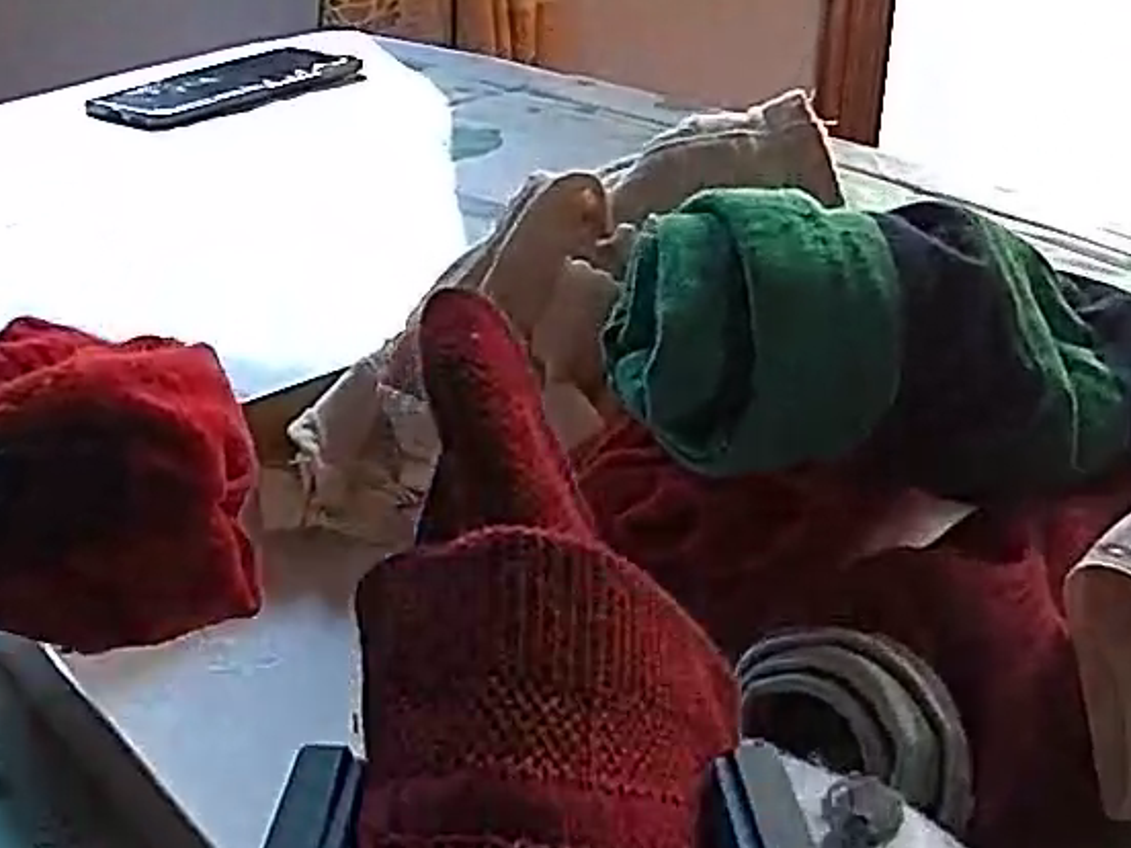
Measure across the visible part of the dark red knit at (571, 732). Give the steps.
Actual size ≈ 3.6 cm
Edge pixels: (362, 736), (739, 730)
Apparent size = √((739 − 362)² + (736 − 730)²) = 377 px
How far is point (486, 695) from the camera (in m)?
0.11
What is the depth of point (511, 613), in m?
0.12
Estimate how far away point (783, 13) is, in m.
1.24
